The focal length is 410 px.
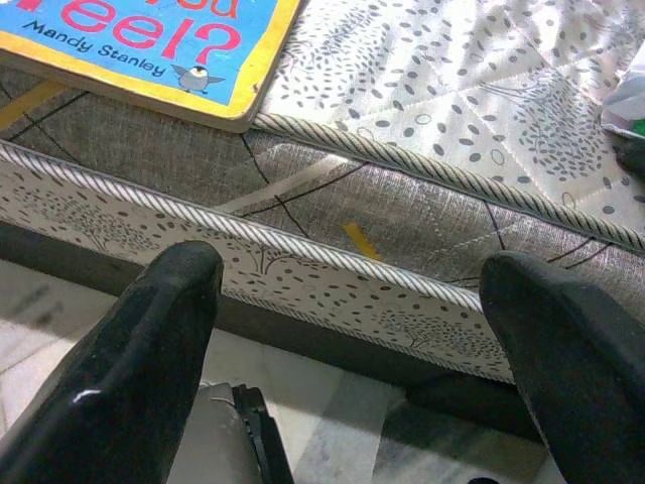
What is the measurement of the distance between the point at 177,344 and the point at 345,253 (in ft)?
0.592

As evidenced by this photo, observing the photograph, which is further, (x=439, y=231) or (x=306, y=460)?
(x=306, y=460)

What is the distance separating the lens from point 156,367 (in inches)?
2.53

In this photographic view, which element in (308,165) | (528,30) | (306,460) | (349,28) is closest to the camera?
(308,165)

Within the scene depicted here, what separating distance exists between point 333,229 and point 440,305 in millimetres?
89

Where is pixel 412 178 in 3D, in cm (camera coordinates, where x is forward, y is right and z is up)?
(21.4, 4.5, 3.3)

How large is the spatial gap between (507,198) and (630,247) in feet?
0.244

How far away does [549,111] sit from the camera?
0.254 metres

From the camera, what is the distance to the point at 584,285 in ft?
0.245

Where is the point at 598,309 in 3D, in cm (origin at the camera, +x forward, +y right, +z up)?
(6.8, 4.5, -1.1)

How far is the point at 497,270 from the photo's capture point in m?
0.095

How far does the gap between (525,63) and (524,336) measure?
0.253 metres

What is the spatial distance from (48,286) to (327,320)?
1.364 ft

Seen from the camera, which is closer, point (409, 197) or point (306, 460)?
point (409, 197)

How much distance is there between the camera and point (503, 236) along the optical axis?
8.75 inches

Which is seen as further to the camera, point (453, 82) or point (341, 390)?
point (341, 390)

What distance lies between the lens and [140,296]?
0.069 metres

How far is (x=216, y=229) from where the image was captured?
254mm

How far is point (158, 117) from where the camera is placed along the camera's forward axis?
0.671ft

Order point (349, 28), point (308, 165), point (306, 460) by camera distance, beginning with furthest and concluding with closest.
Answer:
point (306, 460)
point (349, 28)
point (308, 165)

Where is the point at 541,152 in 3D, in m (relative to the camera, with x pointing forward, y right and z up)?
(0.235, 0.124, 0.052)

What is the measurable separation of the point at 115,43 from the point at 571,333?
23.2 cm

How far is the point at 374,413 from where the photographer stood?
1.830ft
